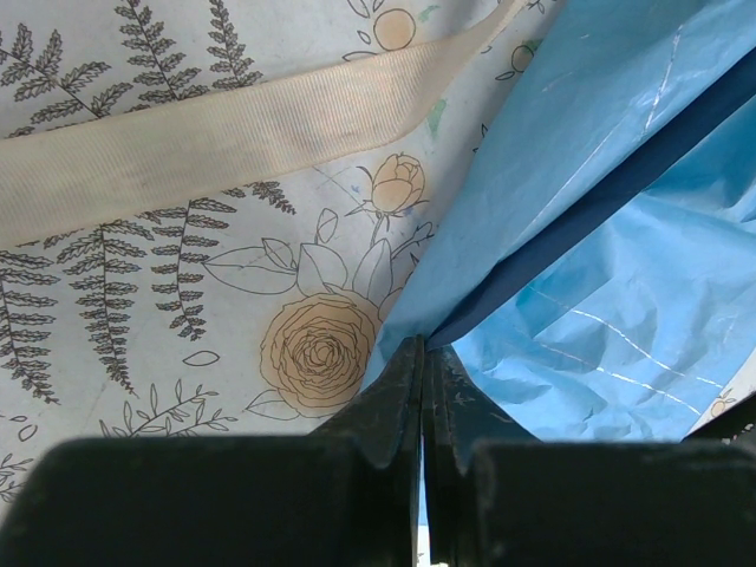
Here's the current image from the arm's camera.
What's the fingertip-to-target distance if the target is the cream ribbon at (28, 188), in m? 0.110m
